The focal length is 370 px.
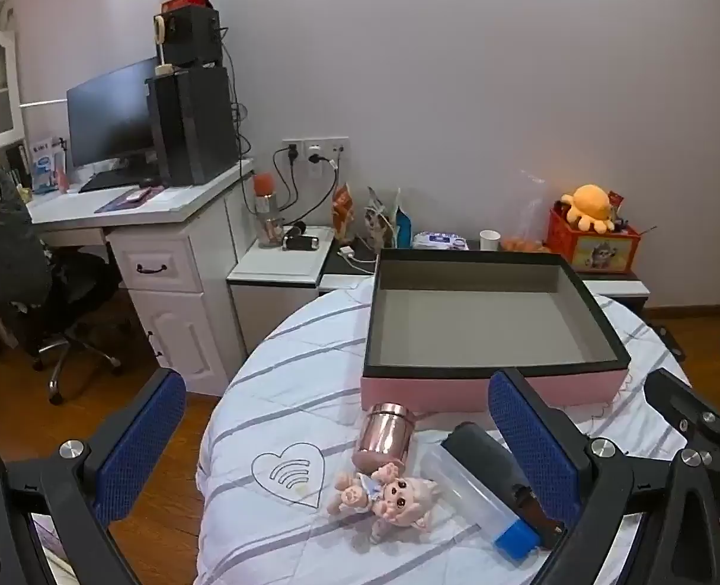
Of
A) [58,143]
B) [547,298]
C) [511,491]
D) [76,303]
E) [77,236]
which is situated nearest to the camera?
[511,491]

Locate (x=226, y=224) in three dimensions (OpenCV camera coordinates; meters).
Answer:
(-0.428, -0.216, 1.106)

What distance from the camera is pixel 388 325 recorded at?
45.9cm

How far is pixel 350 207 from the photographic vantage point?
1279 millimetres

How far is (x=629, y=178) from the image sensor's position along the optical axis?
112.9 cm

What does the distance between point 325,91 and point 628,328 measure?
1154 millimetres

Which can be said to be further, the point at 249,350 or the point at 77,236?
the point at 249,350

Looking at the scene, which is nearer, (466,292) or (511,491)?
(511,491)

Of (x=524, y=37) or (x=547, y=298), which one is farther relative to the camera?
(x=524, y=37)

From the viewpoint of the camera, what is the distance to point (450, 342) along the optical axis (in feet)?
1.41

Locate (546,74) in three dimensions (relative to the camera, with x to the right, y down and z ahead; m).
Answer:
(0.678, -0.745, 0.995)

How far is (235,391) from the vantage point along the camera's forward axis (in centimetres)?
37.0

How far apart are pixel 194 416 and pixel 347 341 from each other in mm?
998

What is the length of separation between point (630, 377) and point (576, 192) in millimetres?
992

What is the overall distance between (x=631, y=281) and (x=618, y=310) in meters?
0.87

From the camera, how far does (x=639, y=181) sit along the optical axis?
1.13 metres

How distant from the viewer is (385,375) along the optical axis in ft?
1.08

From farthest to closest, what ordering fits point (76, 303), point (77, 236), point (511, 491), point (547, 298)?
1. point (76, 303)
2. point (77, 236)
3. point (547, 298)
4. point (511, 491)

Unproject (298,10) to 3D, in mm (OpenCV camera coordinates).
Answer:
(-197, -969, 972)

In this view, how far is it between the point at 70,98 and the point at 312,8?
1083 mm

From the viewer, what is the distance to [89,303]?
115.8 centimetres

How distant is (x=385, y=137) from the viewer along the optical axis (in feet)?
3.94

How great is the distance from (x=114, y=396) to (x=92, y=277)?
492 millimetres
